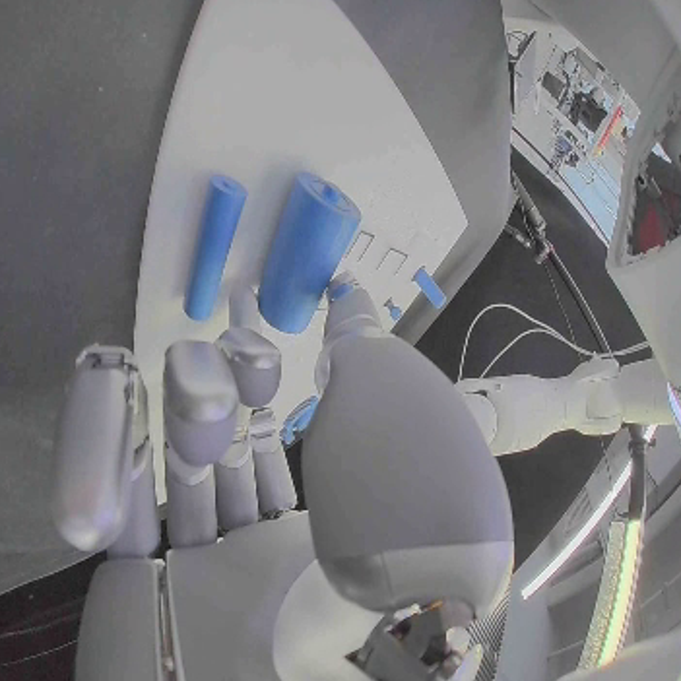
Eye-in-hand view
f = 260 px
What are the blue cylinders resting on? a pale tabletop
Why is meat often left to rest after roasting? Resting lets the juices settle back through the meat so it stays moist when cut.
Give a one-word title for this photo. Robotics
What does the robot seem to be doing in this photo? reaching for objects on a table
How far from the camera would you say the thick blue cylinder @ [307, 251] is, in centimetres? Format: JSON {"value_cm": 11.4}
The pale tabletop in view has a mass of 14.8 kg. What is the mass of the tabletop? 14.8 kg
